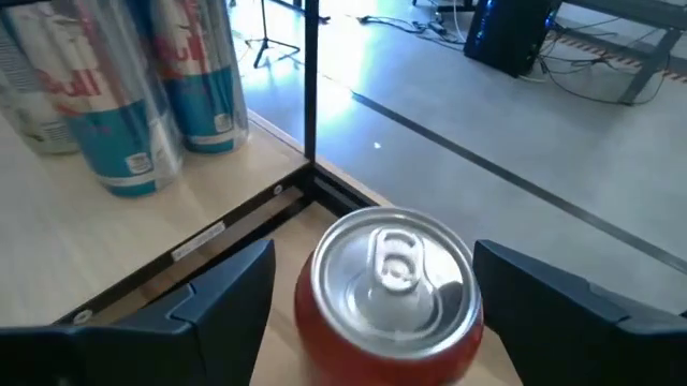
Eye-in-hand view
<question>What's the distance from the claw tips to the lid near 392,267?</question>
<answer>5 millimeters.</answer>
